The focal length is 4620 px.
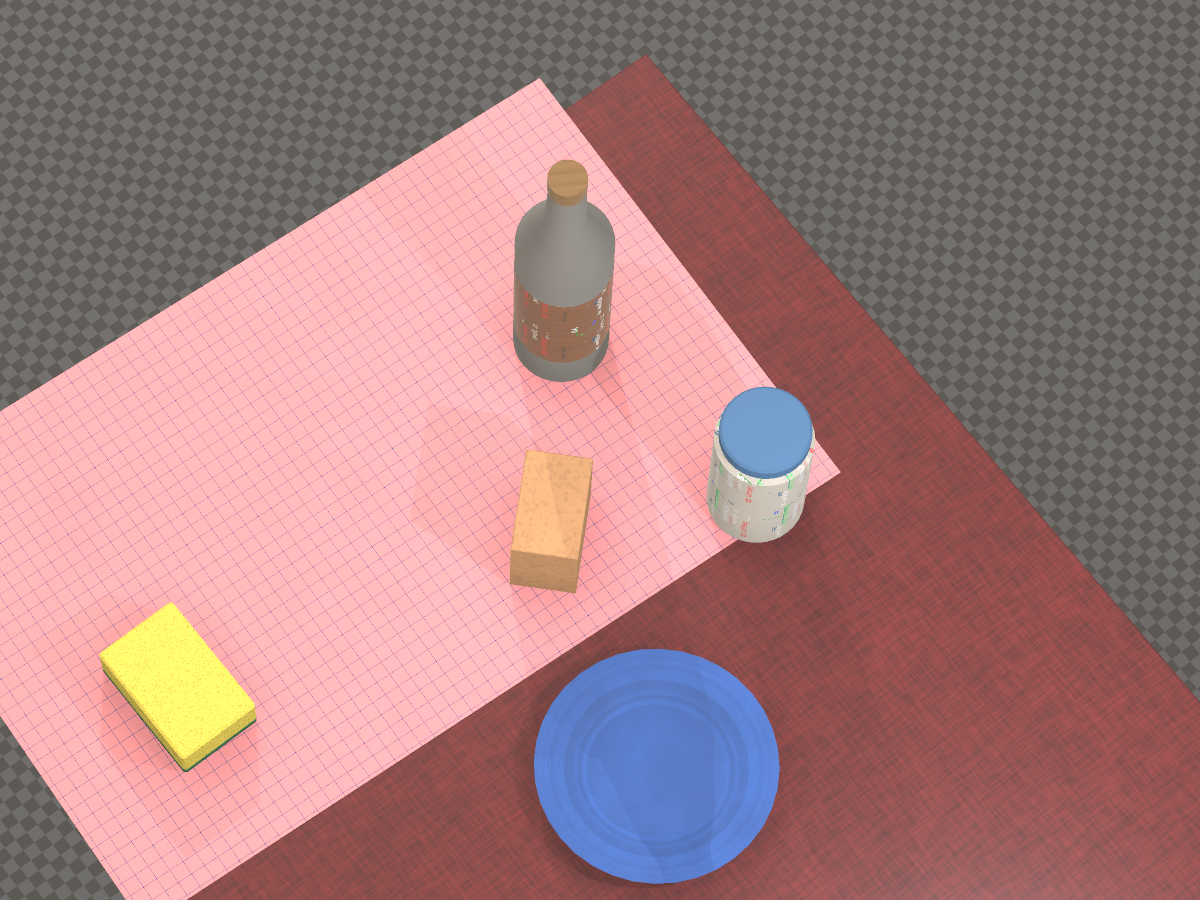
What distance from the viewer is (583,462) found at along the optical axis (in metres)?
3.535

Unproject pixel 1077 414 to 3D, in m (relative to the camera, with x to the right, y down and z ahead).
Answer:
(0.447, -0.033, 4.325)

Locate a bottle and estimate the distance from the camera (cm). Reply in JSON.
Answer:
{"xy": [563, 279], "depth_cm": 346.4}

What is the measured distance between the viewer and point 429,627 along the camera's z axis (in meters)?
3.567

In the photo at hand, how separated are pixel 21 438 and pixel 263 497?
196 mm

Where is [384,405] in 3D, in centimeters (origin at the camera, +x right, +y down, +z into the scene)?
(-16.9, -3.5, 363.3)

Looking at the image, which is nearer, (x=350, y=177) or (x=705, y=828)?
(x=705, y=828)

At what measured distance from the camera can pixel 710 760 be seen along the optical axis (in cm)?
352.9

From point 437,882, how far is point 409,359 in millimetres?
428

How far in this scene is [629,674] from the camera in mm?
3543

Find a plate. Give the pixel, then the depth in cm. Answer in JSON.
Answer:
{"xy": [656, 766], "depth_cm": 352.7}

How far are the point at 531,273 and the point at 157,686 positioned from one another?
423mm

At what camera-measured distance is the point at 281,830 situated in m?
3.505

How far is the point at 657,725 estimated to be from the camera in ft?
11.609

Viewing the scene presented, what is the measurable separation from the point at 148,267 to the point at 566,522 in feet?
3.139

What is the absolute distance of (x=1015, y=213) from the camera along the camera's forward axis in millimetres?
4398

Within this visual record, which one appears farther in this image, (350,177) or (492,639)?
(350,177)

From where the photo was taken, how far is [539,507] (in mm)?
3521
